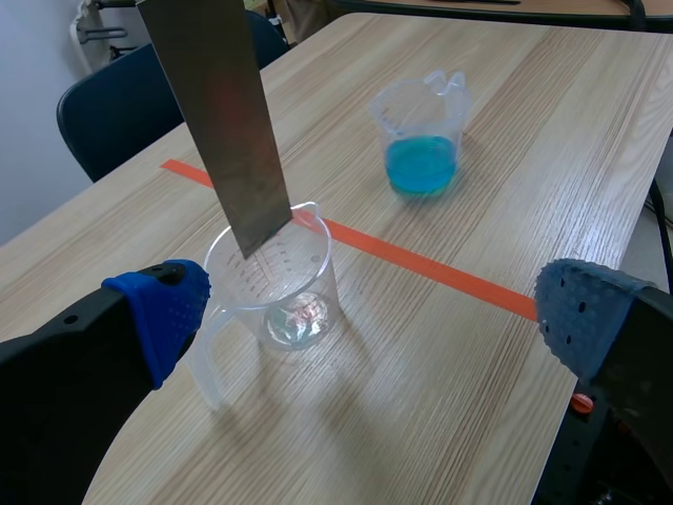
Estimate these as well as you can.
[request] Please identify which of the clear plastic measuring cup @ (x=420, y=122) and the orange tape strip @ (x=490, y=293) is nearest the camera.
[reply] the orange tape strip
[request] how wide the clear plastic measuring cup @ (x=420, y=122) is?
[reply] 0.078 m
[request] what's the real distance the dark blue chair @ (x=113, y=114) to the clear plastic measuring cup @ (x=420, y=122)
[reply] 0.475 m
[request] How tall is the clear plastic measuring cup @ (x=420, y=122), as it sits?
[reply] 0.083 m
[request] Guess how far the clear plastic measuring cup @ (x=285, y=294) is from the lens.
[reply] 0.377 m
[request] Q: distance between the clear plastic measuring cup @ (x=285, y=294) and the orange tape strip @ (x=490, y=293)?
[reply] 0.178 m
